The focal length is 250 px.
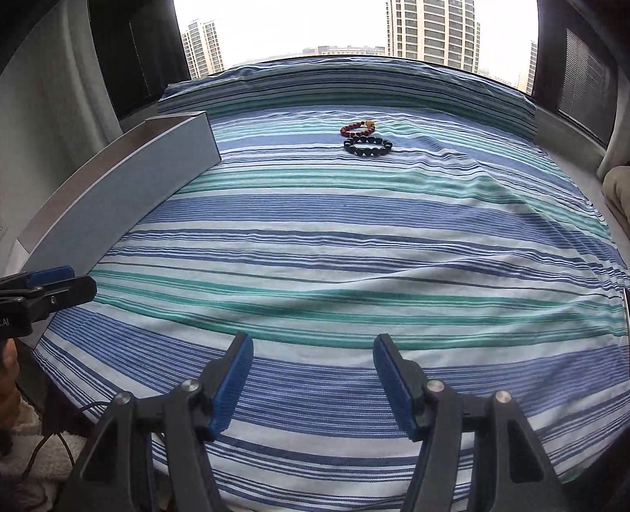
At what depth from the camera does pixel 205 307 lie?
20.0 centimetres

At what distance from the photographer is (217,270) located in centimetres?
23.2

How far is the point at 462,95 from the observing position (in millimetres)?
464

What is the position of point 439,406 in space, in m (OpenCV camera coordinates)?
(0.040, 0.048, 0.061)

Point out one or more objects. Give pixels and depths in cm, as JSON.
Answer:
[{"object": "box wall", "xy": [116, 195], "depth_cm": 25.8}]

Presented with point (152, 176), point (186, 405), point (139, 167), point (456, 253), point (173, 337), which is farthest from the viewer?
point (152, 176)

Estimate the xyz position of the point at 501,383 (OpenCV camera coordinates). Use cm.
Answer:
(14.7, 9.7, 13.2)

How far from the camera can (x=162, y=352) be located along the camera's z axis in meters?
0.176

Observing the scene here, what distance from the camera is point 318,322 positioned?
0.616 ft

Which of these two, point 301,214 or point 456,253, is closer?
point 456,253

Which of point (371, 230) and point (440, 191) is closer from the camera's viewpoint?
point (371, 230)

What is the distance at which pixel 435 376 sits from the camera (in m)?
0.149

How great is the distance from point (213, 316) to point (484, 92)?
2.578ft

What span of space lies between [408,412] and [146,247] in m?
0.328

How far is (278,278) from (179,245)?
0.139m

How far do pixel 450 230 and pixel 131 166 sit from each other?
417 millimetres

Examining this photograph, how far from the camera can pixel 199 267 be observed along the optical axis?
0.776 ft

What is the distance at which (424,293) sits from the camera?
195mm
